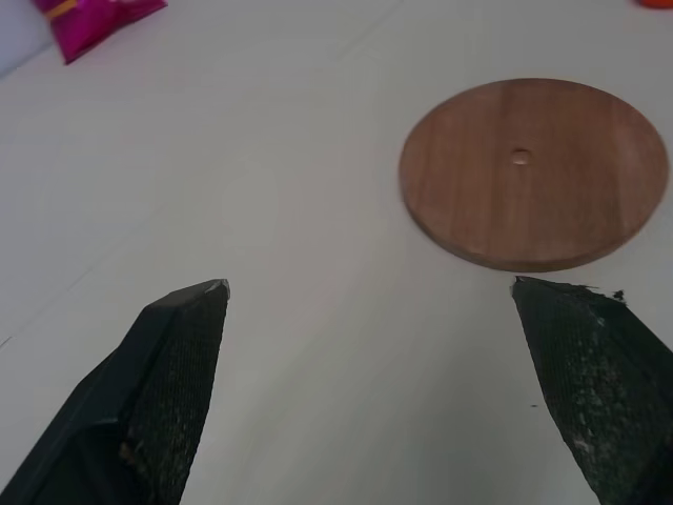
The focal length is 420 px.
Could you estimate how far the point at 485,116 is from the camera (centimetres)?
About 25.2 centimetres.
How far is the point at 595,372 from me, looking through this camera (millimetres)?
About 70 millimetres.
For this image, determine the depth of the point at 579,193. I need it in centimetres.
About 20.8 centimetres.
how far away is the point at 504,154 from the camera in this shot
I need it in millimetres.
About 233 millimetres.
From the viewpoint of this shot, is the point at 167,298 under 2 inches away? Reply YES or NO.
NO.
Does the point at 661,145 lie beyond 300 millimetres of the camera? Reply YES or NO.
NO.
